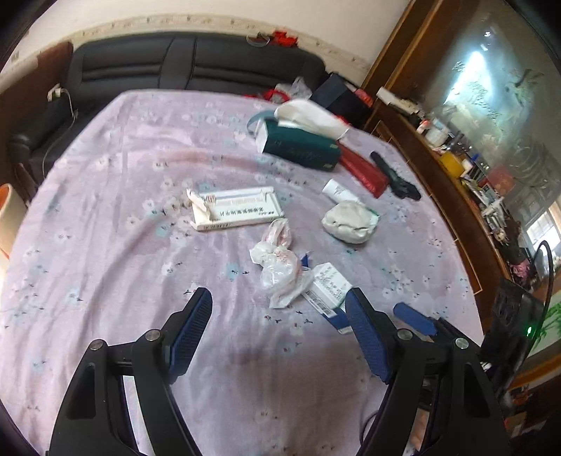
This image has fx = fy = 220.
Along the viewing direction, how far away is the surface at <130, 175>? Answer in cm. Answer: Approximately 24.6 cm
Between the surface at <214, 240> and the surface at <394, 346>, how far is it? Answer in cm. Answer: Approximately 21.4 cm
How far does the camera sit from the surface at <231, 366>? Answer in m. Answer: Approximately 0.171 m
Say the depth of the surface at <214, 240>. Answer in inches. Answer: Approximately 9.5 in
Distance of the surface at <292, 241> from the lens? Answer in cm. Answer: Approximately 27.6 cm
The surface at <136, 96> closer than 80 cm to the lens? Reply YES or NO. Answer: YES
